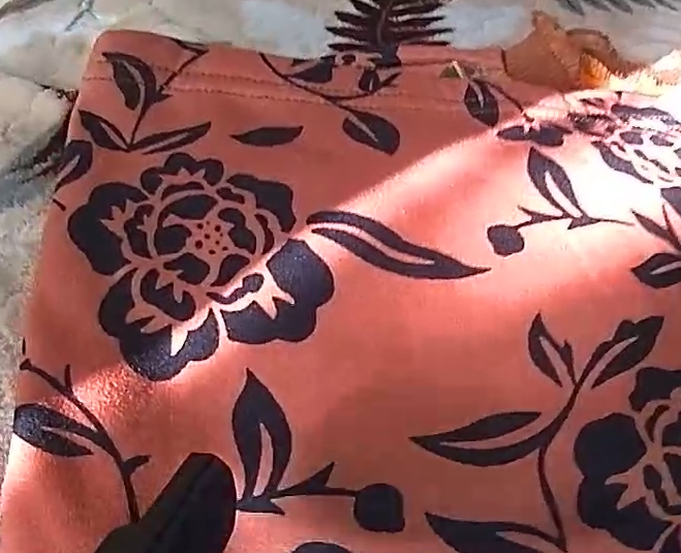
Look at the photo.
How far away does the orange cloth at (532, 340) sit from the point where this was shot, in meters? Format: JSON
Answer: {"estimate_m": 0.162}
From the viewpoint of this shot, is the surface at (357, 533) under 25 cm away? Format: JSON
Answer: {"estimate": true}
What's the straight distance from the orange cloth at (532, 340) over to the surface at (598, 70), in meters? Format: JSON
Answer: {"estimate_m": 0.172}
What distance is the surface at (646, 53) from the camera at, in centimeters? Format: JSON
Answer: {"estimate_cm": 31.7}
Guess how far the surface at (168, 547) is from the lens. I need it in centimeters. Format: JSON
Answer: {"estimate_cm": 8.7}
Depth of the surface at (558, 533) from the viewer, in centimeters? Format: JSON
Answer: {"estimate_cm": 13.0}
